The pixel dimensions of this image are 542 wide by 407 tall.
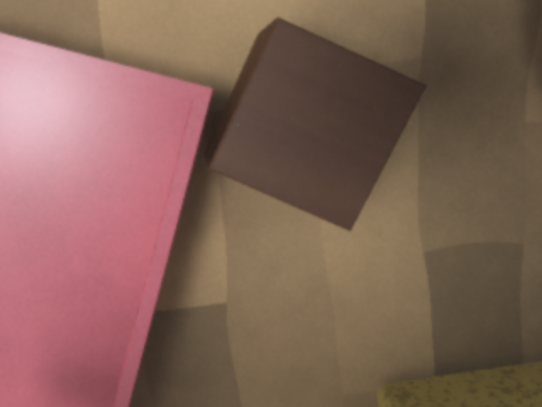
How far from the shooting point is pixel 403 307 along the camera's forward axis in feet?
0.49

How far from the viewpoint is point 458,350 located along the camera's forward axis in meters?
0.15

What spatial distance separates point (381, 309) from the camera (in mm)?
148

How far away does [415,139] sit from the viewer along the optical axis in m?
0.14

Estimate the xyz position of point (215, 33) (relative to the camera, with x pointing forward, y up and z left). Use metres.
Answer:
(0.130, 0.039, 0.013)

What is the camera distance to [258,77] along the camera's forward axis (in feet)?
0.34

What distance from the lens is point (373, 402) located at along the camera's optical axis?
15.3 cm

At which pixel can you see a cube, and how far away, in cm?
[310, 122], 10.7 cm

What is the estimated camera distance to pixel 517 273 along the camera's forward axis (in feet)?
0.50

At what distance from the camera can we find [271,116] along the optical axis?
10.5 centimetres

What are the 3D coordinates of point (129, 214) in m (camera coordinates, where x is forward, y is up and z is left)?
(0.131, -0.003, 0.034)
